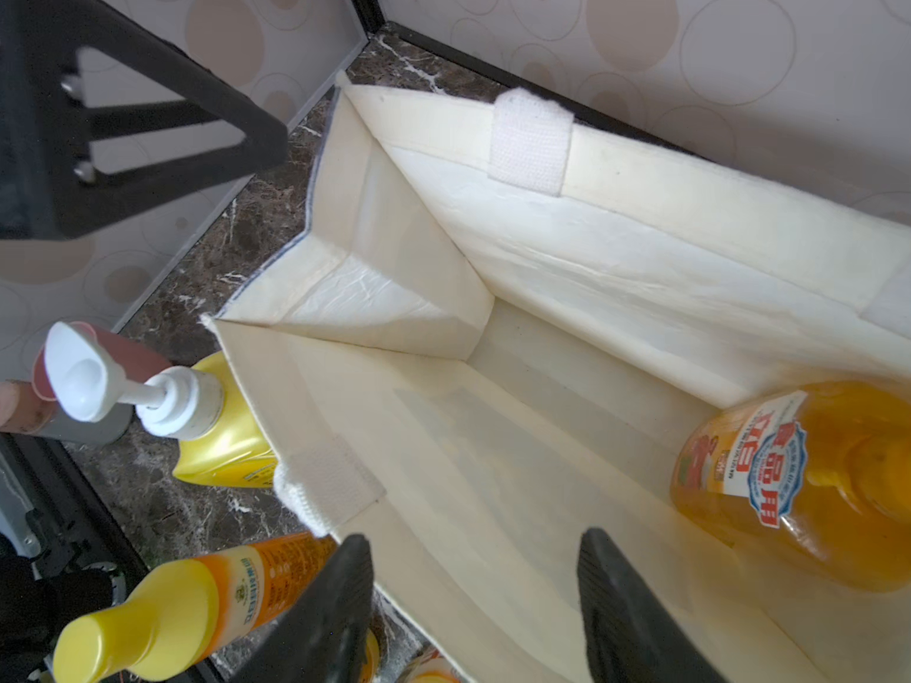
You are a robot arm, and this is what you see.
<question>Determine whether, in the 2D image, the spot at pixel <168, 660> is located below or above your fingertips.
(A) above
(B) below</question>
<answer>(B)</answer>
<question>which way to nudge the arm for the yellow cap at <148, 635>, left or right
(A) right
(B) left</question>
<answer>(B)</answer>
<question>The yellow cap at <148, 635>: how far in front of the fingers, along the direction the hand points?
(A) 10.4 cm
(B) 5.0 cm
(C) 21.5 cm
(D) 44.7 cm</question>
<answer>(B)</answer>
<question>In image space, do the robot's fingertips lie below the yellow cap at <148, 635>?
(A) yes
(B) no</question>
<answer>(B)</answer>
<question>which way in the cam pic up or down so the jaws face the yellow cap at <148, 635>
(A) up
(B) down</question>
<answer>(B)</answer>
